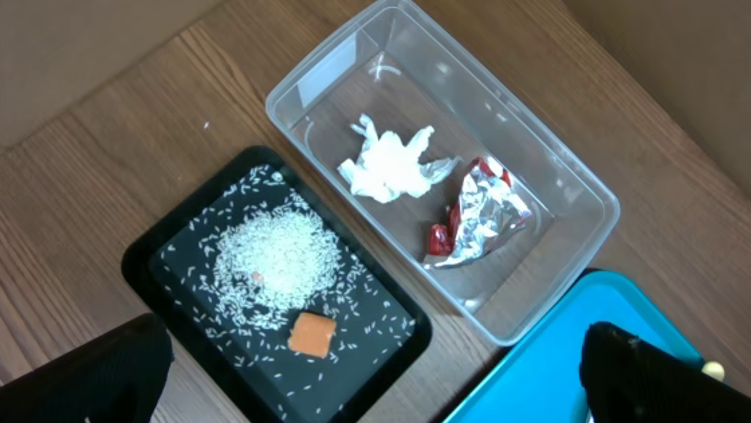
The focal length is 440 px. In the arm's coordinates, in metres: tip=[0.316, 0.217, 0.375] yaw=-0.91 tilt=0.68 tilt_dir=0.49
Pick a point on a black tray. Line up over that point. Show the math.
Black tray: pixel (338, 384)
Going straight down, the gripper lands at: (326, 288)
Offset right in the image ≈ 0.014 m
Offset up in the image ≈ -0.097 m
Image right, in the arm's axes = (cos(yaw), sin(yaw)) = (cos(-0.91), sin(-0.91)) = (0.614, -0.790)
Image up, in the arm's axes = (-sin(yaw), cos(yaw)) = (0.790, 0.614)
Move = offset right · image right + offset up · image up = 0.014 · (0.614, -0.790) + (-0.097) · (0.790, 0.614) = (-0.068, -0.071) m
Goal = tip + move = (0.316, 0.217) + (-0.068, -0.071) = (0.248, 0.146) m
Length of the move = √((-0.068)² + (-0.071)²) = 0.098 m
Already lined up (within 0.02 m)? 0.098 ≥ 0.02, so no
